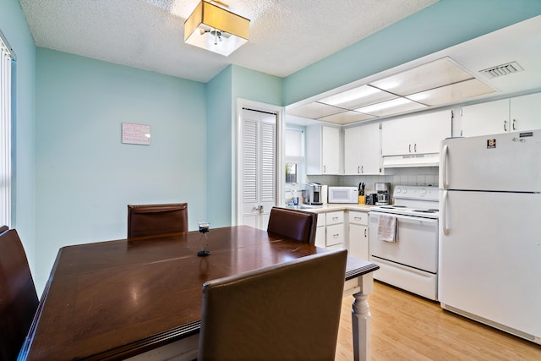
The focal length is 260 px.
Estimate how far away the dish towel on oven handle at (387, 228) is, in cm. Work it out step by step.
Endpoints: (387, 214), (387, 241)
Physical size ≈ 31.2 cm
Size in pixels = 241 − 214 = 27 px
Distance = focal length × physical size ÷ size in pixels = 260 × 31.2 ÷ 27 = 300.4 cm
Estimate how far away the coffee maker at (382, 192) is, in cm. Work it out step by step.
Endpoints: (382, 182), (382, 204)
Physical size ≈ 31.8 cm
Size in pixels = 204 − 182 = 22 px
Distance = focal length × physical size ÷ size in pixels = 260 × 31.8 ÷ 22 = 375.8 cm
